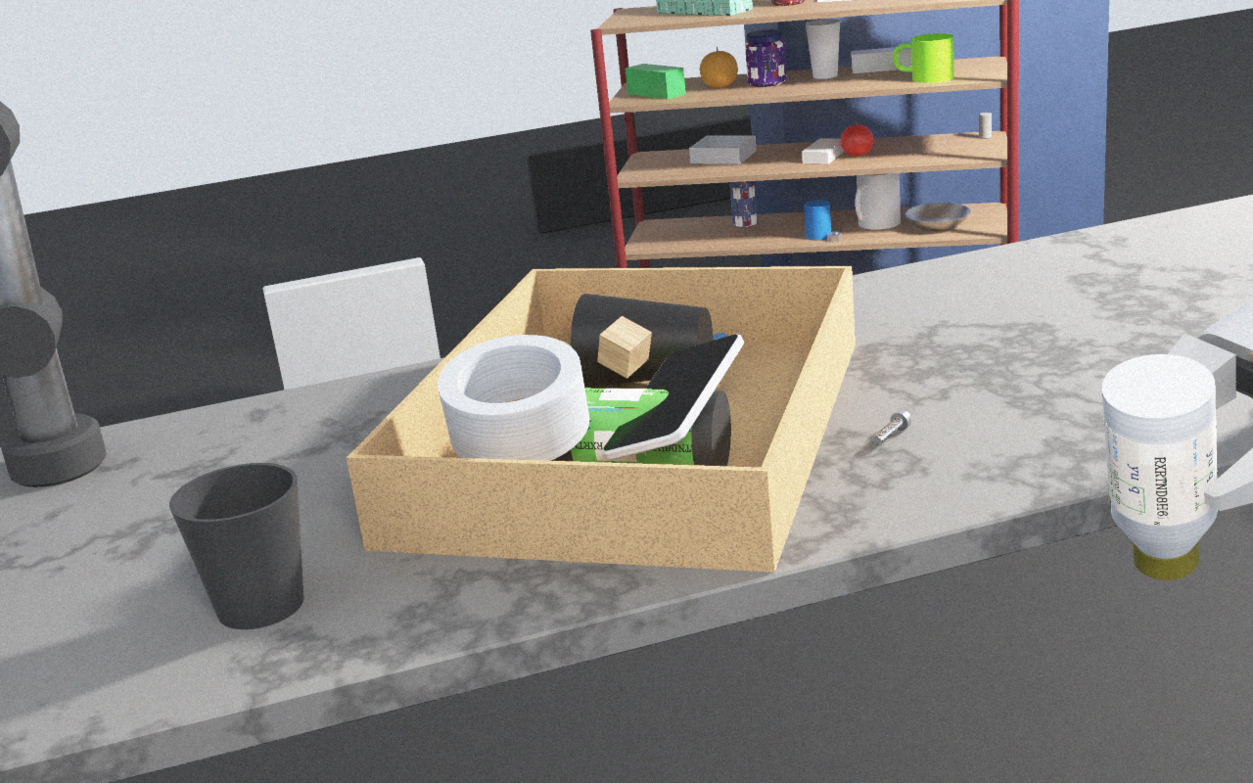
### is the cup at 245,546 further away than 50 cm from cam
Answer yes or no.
yes

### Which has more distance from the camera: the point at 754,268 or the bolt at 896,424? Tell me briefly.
The point at 754,268, it's more distant.

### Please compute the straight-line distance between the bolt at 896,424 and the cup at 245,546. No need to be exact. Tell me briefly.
About 50 cm apart.

